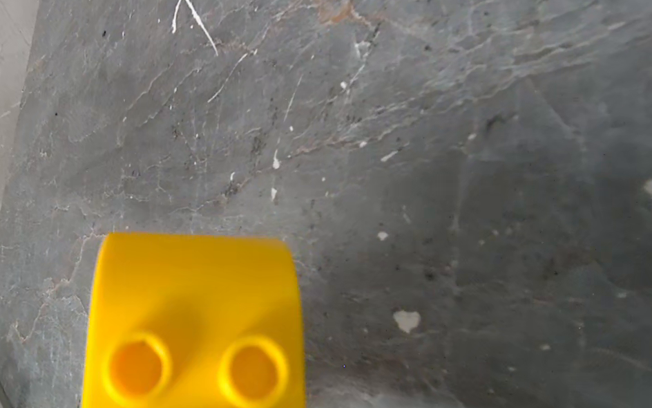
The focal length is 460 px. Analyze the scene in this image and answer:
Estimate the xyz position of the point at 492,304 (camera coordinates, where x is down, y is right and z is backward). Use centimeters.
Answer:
(2.6, 4.3, -14.5)

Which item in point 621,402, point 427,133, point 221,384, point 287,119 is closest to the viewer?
point 221,384

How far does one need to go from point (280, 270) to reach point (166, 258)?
0.061 feet

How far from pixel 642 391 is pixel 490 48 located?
0.299 feet

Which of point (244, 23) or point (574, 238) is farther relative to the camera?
point (244, 23)

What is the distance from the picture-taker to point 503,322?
0.468 feet

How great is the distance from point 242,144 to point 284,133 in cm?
2.6

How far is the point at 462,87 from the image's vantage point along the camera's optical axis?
0.16 meters

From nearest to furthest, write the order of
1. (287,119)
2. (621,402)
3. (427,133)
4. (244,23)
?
(621,402) → (427,133) → (287,119) → (244,23)

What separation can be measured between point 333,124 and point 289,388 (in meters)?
0.14

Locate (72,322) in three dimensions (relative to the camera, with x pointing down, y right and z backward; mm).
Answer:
(83, -188, -308)

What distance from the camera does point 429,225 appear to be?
160mm

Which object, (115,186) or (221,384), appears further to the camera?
(115,186)

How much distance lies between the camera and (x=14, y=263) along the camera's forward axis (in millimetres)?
417

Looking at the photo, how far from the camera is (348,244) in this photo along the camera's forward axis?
176 millimetres

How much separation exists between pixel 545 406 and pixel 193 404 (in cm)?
10.3

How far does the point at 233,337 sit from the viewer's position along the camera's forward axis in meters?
0.07

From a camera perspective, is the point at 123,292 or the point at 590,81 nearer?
the point at 123,292

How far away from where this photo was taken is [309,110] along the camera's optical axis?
200 mm

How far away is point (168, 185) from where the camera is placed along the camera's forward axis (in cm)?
25.7

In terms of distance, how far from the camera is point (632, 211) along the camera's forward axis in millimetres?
133

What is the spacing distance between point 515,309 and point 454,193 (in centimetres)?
3.5

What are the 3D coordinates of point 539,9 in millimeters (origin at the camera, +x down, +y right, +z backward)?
(-49, 55, -154)
